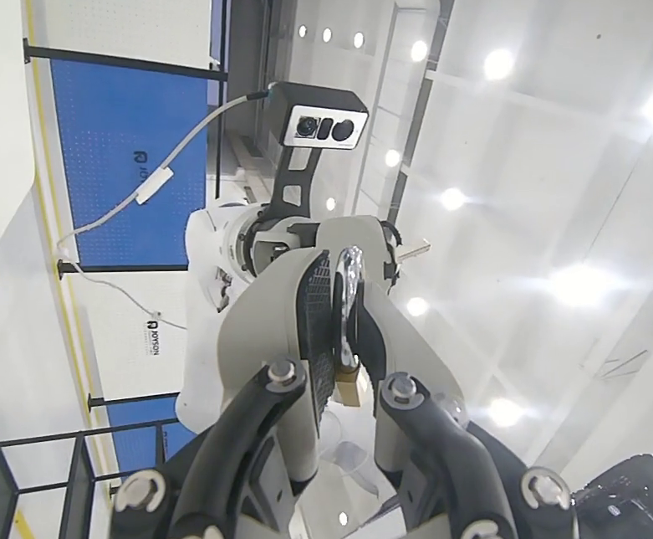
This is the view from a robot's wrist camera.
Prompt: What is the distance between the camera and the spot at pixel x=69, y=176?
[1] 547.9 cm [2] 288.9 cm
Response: [2] 288.9 cm

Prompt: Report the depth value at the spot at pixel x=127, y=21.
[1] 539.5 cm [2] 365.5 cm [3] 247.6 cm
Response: [3] 247.6 cm

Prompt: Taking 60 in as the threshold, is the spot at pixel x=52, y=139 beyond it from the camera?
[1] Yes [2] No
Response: [1] Yes

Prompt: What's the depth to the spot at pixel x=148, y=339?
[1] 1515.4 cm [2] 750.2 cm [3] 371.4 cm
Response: [3] 371.4 cm

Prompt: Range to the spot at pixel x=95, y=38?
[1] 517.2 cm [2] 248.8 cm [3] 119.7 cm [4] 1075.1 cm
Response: [2] 248.8 cm

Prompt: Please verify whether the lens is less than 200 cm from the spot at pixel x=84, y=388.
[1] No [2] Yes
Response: [1] No

